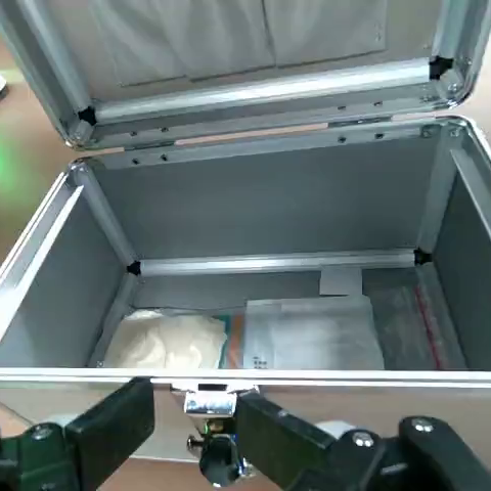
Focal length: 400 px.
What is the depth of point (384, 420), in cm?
15.0
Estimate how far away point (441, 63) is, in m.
0.226
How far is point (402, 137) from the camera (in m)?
0.231
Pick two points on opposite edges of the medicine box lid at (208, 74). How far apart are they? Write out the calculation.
Actual size ~ 25.3 cm
Opposite edges: (25, 74), (477, 74)
Apparent size = 477 - 25 = 452 px
